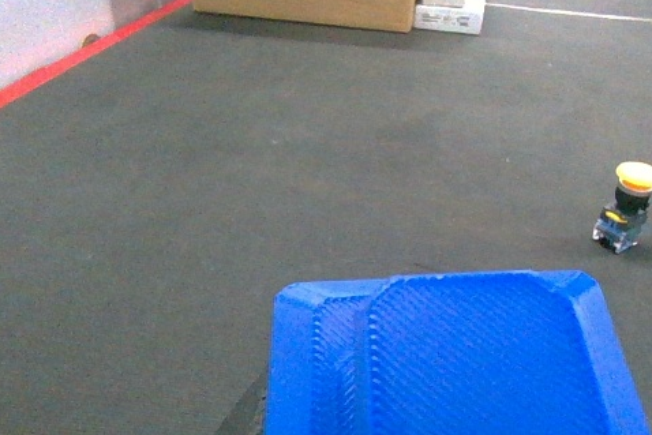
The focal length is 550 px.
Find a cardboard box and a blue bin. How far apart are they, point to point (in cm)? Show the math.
Cardboard box: at (465, 19), depth: about 113.7 cm
Blue bin: at (456, 419), depth: about 6.2 cm
Difference in the image plane: about 52.7 cm
Depth difference = 113.7 - 6.2 = 107.5 cm
Total distance = sqrt(difference in the image plane^2 + depth difference^2) = sqrt(52.7^2 + 107.5^2) = 119.7 cm
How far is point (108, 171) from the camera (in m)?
0.596
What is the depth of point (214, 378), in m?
0.374
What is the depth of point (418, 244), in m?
0.514
